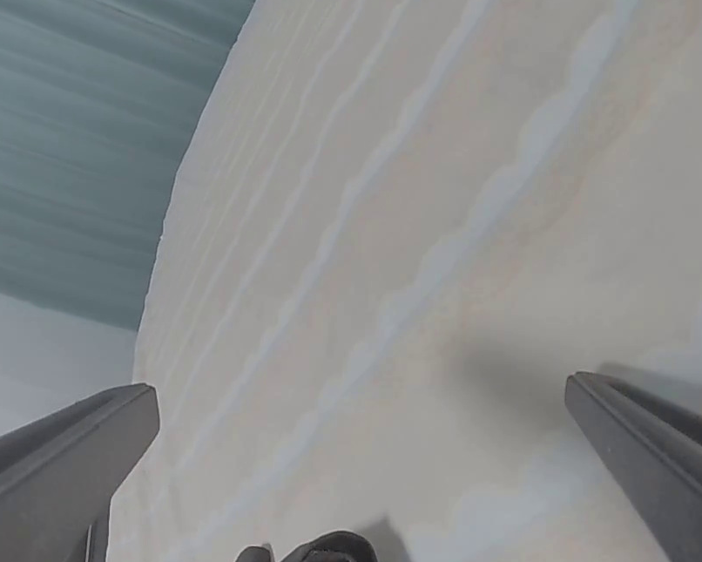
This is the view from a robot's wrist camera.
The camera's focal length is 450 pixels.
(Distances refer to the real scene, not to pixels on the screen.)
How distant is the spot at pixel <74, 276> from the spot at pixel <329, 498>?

They're about 89.6 inches apart.

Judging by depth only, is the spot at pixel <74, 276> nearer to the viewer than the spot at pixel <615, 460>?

no

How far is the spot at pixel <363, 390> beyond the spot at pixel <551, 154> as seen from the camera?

Roughly 2.4 inches.

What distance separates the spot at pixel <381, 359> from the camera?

Roughly 6.9 inches from the viewpoint.

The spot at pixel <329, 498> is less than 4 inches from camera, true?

no

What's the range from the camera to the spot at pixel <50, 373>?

It's about 77.9 inches away.

